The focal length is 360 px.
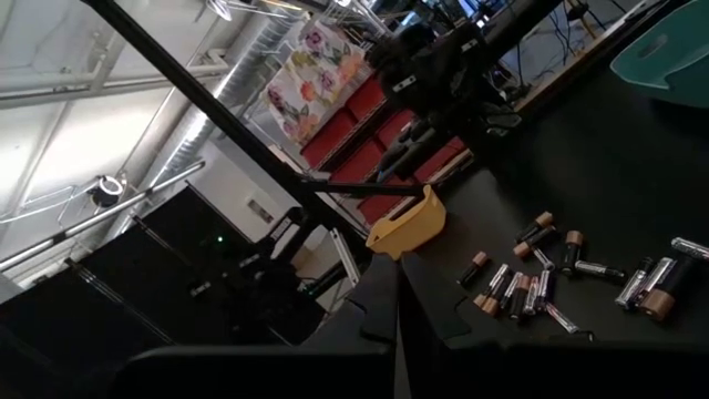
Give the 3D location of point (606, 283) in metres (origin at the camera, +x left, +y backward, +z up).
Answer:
(-0.206, -0.297, -0.067)

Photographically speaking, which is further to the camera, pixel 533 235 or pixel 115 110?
pixel 115 110

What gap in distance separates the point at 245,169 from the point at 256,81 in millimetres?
1074

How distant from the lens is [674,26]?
430 millimetres

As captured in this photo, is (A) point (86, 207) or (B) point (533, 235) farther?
(A) point (86, 207)

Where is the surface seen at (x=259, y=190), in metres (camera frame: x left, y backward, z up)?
(1.186, -4.412, 0.143)

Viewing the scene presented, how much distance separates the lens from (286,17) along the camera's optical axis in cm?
410.4

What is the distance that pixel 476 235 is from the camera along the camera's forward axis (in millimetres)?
529

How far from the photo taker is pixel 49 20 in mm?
2565

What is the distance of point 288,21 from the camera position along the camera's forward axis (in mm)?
4143

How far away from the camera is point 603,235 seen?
33.8cm

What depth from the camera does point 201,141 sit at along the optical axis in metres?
4.39

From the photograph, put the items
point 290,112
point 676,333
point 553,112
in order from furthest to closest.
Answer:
point 290,112 > point 553,112 > point 676,333

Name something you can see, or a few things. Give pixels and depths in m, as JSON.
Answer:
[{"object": "batteries", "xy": [473, 268], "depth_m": 0.454}]

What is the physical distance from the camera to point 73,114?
3.21 metres

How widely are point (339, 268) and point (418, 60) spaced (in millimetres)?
542

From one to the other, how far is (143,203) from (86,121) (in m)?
1.16

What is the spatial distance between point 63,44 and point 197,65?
1.24 meters
